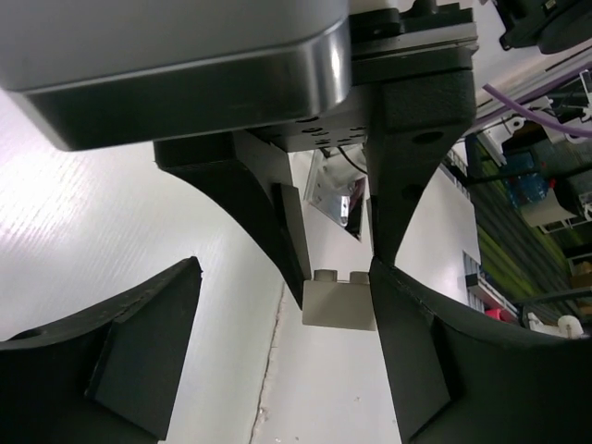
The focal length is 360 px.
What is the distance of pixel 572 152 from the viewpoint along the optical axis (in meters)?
3.82

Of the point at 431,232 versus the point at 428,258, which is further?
the point at 431,232

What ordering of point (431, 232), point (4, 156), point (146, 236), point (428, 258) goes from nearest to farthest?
point (4, 156), point (146, 236), point (428, 258), point (431, 232)

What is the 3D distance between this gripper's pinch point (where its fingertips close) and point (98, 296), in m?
0.23

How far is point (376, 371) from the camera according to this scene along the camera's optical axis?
512 mm

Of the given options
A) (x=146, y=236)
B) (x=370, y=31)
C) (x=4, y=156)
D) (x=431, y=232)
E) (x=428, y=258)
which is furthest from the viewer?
(x=431, y=232)

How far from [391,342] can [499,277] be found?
3.54 m

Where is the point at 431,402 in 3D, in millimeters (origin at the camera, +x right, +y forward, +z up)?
(30, 83, -42)

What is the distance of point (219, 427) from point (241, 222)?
0.28 m

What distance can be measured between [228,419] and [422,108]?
35.5cm

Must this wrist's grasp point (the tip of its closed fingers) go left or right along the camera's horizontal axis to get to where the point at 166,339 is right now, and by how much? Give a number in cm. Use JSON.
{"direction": "left", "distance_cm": 3.5}

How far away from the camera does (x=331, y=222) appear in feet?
1.83

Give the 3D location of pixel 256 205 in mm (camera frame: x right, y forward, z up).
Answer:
(-15, 128, 6)

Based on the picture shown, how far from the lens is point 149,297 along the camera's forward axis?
101 mm

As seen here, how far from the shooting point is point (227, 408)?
0.35 meters

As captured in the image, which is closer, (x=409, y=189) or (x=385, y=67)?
(x=385, y=67)

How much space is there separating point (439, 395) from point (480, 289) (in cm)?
85.8

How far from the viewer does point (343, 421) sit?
1.443 ft

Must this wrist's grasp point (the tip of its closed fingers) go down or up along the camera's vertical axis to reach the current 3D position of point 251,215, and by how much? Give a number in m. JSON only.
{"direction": "up", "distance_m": 0.021}

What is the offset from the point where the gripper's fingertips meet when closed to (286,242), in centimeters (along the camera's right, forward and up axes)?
(0.1, -0.4, 1.0)

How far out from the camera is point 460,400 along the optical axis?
0.07 metres

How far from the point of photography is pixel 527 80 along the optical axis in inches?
27.24

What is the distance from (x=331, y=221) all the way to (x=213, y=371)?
0.29 metres

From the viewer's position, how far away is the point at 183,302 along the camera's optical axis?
0.428ft

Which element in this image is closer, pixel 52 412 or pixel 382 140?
pixel 52 412

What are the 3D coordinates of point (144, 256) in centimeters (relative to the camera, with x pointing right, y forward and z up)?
(-14.8, 34.5, -3.3)

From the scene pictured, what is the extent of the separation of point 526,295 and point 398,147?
4.11 m
